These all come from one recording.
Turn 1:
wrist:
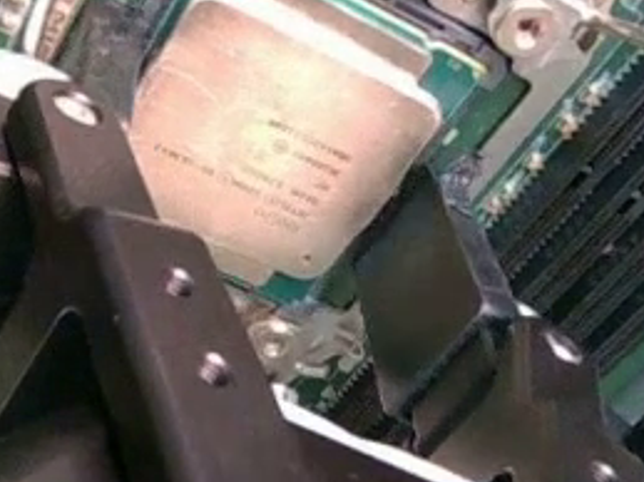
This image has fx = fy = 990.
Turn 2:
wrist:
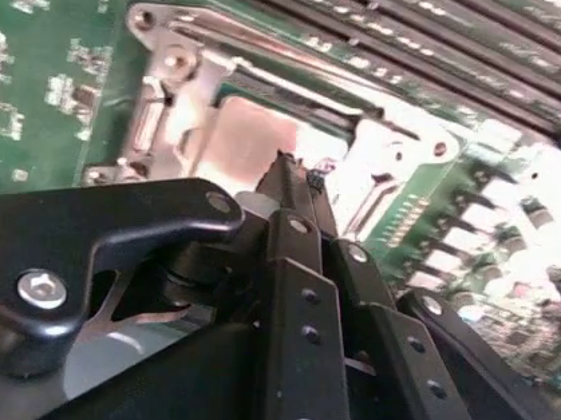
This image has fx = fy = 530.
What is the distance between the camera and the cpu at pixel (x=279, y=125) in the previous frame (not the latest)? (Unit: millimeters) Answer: ~145mm
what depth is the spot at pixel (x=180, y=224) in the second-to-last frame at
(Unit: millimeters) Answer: ~155mm
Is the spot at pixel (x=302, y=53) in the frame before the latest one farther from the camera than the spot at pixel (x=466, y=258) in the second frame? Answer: no
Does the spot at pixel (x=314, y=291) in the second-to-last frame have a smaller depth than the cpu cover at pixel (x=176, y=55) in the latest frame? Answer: no
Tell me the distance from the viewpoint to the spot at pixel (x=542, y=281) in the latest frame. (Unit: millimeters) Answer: ~194mm
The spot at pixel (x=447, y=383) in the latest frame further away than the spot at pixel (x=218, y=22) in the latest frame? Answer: no
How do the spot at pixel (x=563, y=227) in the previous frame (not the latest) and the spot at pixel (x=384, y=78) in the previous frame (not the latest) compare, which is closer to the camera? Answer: the spot at pixel (x=384, y=78) in the previous frame (not the latest)
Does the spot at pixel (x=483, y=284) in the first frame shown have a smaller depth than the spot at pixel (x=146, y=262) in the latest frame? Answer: no
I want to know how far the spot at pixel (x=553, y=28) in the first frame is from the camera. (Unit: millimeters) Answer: ~141mm
